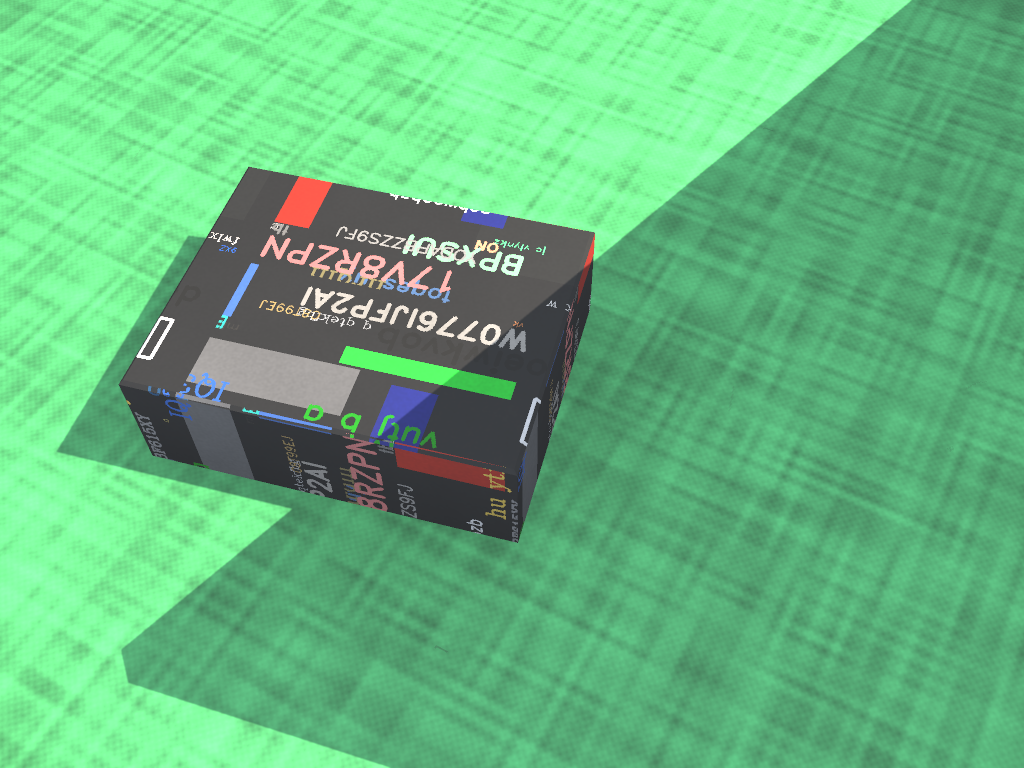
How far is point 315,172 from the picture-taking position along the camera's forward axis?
12.01 inches

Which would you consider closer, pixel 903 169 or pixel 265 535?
pixel 265 535

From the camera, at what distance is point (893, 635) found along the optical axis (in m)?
0.225

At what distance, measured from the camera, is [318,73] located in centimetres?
33.0

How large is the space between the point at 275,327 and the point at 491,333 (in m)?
0.045

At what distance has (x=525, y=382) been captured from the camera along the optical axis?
0.228m

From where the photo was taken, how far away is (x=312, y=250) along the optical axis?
0.821 ft

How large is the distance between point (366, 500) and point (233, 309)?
0.049m

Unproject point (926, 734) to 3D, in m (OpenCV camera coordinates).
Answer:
(0.077, 0.065, 0.213)

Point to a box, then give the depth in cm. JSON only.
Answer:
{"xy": [369, 350], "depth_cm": 23.4}

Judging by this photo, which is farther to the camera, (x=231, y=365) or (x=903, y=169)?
(x=903, y=169)

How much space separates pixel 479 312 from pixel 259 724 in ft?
0.302

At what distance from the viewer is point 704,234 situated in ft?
0.952

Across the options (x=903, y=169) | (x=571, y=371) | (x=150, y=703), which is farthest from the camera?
(x=903, y=169)

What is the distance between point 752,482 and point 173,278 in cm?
14.8

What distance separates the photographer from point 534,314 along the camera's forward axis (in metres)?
0.239

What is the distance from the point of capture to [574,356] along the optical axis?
0.264m

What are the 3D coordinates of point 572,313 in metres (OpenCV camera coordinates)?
(0.013, -0.015, 0.245)
